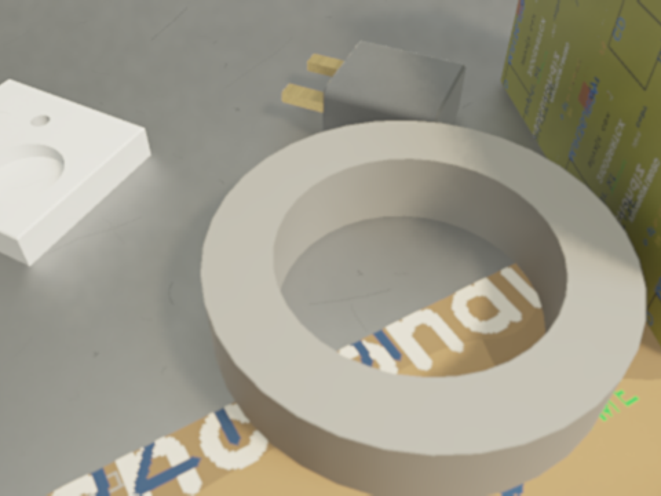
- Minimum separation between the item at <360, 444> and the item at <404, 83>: 0.6 centimetres
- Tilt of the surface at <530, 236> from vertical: 0°
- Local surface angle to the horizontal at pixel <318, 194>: 90°
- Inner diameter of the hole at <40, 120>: 0.7 centimetres
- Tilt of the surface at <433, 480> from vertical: 0°
